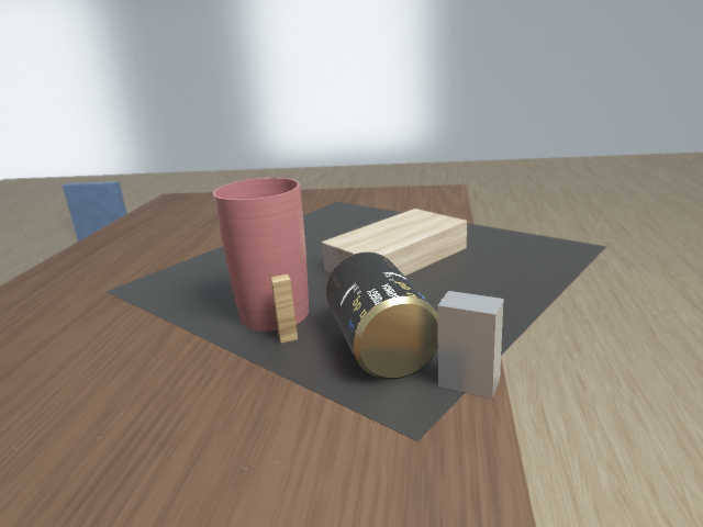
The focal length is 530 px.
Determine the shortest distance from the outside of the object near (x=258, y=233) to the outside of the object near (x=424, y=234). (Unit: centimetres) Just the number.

7

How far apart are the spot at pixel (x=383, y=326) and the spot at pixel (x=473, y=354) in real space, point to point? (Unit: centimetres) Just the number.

7

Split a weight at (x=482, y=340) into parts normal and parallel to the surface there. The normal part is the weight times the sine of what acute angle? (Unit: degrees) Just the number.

0

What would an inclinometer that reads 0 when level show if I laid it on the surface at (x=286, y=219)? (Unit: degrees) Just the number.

89

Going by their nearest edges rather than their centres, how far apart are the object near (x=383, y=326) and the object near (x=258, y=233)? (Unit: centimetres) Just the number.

3

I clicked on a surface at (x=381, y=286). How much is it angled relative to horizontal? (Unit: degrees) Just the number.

7

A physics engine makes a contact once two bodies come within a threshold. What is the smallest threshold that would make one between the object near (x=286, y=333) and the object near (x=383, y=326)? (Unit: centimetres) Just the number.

3

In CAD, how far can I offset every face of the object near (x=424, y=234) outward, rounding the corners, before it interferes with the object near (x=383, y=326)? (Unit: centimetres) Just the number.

6

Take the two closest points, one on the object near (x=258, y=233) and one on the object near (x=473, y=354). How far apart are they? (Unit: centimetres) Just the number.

16

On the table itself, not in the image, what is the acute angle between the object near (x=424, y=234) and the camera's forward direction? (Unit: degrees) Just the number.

50

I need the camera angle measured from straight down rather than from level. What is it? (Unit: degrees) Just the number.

67

